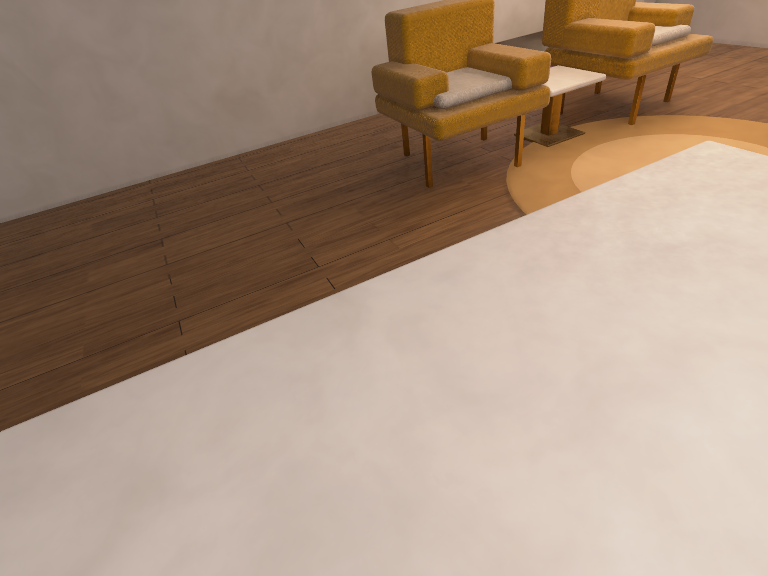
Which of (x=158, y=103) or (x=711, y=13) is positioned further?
(x=711, y=13)

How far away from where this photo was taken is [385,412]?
97.4 centimetres

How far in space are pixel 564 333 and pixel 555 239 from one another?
42.8 centimetres

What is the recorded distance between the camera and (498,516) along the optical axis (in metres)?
0.78

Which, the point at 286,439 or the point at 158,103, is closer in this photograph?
the point at 286,439

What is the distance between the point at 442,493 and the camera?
0.82 meters

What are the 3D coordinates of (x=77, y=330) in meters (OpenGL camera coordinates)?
(-1.822, -0.253, -2.602)

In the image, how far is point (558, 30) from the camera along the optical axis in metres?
3.96

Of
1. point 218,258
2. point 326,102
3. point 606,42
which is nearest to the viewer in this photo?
point 218,258

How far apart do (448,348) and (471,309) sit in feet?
0.52

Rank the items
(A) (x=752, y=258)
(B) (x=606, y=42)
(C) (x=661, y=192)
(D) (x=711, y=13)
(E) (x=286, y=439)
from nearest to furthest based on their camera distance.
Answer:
(E) (x=286, y=439)
(A) (x=752, y=258)
(C) (x=661, y=192)
(B) (x=606, y=42)
(D) (x=711, y=13)

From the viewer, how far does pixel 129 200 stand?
402.2cm

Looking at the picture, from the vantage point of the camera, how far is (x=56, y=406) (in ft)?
7.05

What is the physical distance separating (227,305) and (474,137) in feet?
9.35

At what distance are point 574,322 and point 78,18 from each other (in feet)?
14.48

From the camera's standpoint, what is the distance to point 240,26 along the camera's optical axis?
4049 mm

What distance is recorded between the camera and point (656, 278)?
120.7 cm

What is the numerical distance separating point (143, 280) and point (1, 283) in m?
1.14

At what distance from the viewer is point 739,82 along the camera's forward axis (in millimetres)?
4477

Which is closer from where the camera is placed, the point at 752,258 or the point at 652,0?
the point at 752,258

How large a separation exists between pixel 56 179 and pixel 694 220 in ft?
15.82

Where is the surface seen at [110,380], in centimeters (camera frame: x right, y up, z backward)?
(-140.2, -47.4, -224.3)

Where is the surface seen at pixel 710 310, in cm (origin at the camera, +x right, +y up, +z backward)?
(81.4, -5.6, -109.2)
